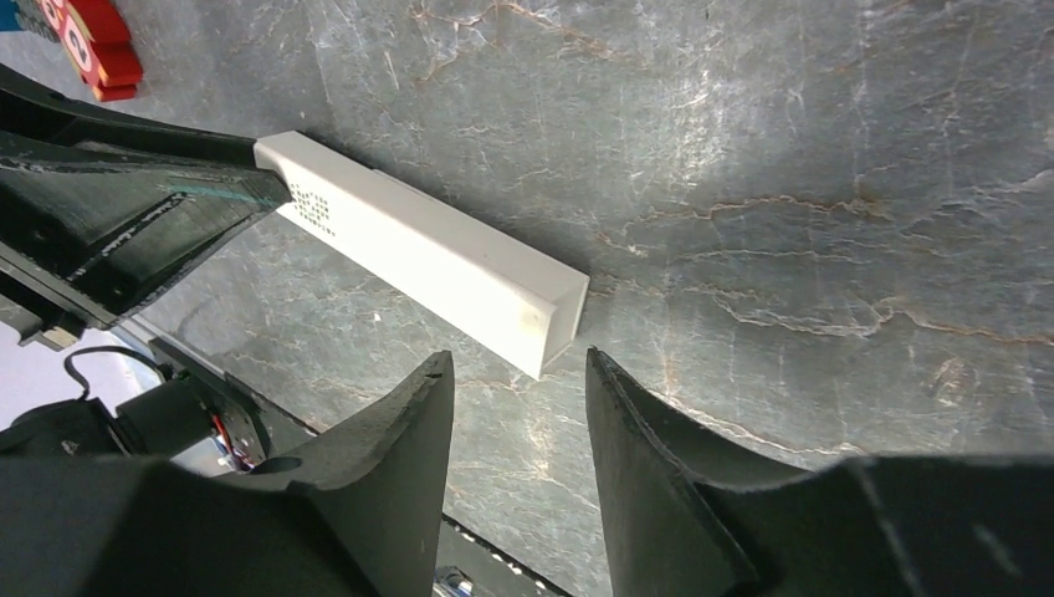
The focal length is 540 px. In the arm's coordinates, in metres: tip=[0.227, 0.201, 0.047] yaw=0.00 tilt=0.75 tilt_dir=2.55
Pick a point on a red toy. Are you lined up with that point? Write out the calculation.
Red toy: pixel (90, 25)
Going straight down, the gripper lands at: (555, 334)
Gap right in the picture ≈ -0.306 m
Gap up in the picture ≈ 0.081 m
Picture right, in the arm's axes = (cos(yaw), sin(yaw)) = (cos(0.00), sin(0.00)) = (1.000, 0.000)
Picture up, in the arm's axes = (-sin(yaw), cos(yaw)) = (0.000, 1.000)
Move = gap right · picture right + gap up · picture up = -0.306 · (1.000, 0.000) + 0.081 · (0.000, 1.000) = (-0.306, 0.081) m
Goal = tip + move = (0.227, 0.201) + (-0.306, 0.081) = (-0.079, 0.282) m
Length of the move = √((-0.306)² + 0.081²) = 0.317 m
Lined up (within 0.02 m)? 0.317 ≥ 0.02, so no
